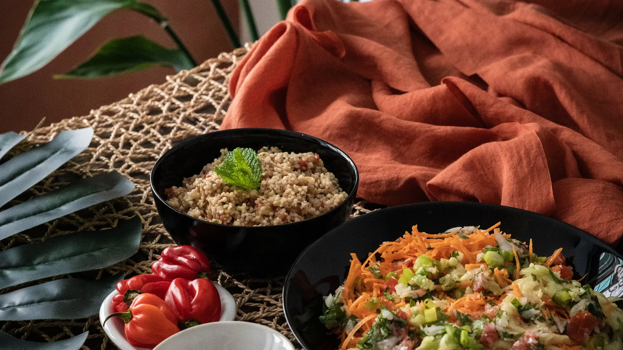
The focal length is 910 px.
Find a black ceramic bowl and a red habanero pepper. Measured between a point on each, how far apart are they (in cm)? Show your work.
Black ceramic bowl: pixel (249, 239), depth ≈ 60.7 cm
Red habanero pepper: pixel (148, 321), depth ≈ 55.3 cm
Gap in the image plane ≈ 7.5 cm
Depth gap = 60.7 - 55.3 = 5.4 cm
Straight-line distance = √(gap in the image plane² + depth gap²) = √(7.5² + 5.4²) = 9.2 cm
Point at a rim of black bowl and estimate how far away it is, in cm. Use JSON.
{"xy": [258, 129], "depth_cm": 72.2}
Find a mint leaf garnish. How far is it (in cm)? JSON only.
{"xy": [241, 169], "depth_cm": 64.7}
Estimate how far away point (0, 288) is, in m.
0.605
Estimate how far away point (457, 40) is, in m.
0.875
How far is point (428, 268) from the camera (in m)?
0.564
